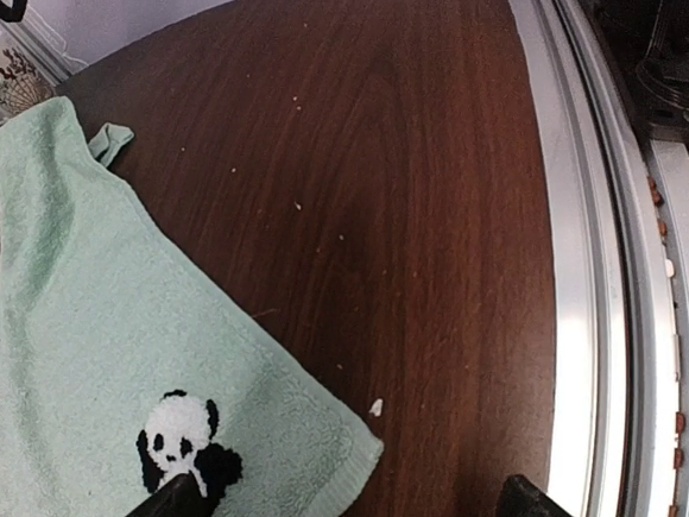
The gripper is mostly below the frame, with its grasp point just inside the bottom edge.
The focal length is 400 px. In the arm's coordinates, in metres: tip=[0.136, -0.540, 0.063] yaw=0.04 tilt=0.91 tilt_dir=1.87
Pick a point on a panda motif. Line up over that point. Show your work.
Panda motif: at (181, 437)
Where the gripper would land: (388, 492)
Gap right in the image ≈ -0.093 m
Gap up in the image ≈ 0.019 m
Image right, in the arm's axes = (cos(yaw), sin(yaw)) = (cos(0.04), sin(0.04)) = (0.999, 0.040)
Image up, in the arm's axes = (-sin(yaw), cos(yaw)) = (-0.040, 0.999)
Move = gap right × image right + gap up × image up = -0.093 × (0.999, 0.040) + 0.019 × (-0.040, 0.999) = (-0.094, 0.015) m
Target = tip + move = (0.136, -0.540) + (-0.094, 0.015) = (0.042, -0.525) m
Distance to move = √((-0.094)² + 0.015²) = 0.095 m
Already lined up (within 0.02 m)? 0.095 ≥ 0.02, so no
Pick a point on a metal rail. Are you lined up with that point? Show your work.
Metal rail: at (596, 295)
Where the gripper would land: (388, 492)
Gap right in the image ≈ 0.087 m
Gap up in the image ≈ 0.067 m
Image right, in the arm's axes = (cos(yaw), sin(yaw)) = (cos(0.04), sin(0.04)) = (0.999, 0.040)
Image up, in the arm's axes = (-sin(yaw), cos(yaw)) = (-0.040, 0.999)
Move = gap right × image right + gap up × image up = 0.087 × (0.999, 0.040) + 0.067 × (-0.040, 0.999) = (0.084, 0.070) m
Target = tip + move = (0.136, -0.540) + (0.084, 0.070) = (0.220, -0.470) m
Distance to move = √(0.084² + 0.070²) = 0.109 m
Lined up (within 0.02 m)? 0.109 ≥ 0.02, so no
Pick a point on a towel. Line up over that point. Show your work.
Towel: at (96, 308)
Where the gripper would land: (388, 492)
Gap right in the image ≈ -0.175 m
Gap up in the image ≈ 0.090 m
Image right, in the arm's axes = (cos(yaw), sin(yaw)) = (cos(0.04), sin(0.04)) = (0.999, 0.040)
Image up, in the arm's axes = (-sin(yaw), cos(yaw)) = (-0.040, 0.999)
Move = gap right × image right + gap up × image up = -0.175 × (0.999, 0.040) + 0.090 × (-0.040, 0.999) = (-0.178, 0.083) m
Target = tip + move = (0.136, -0.540) + (-0.178, 0.083) = (-0.042, -0.457) m
Distance to move = √((-0.178)² + 0.083²) = 0.196 m
Already lined up (within 0.02 m)? 0.196 ≥ 0.02, so no
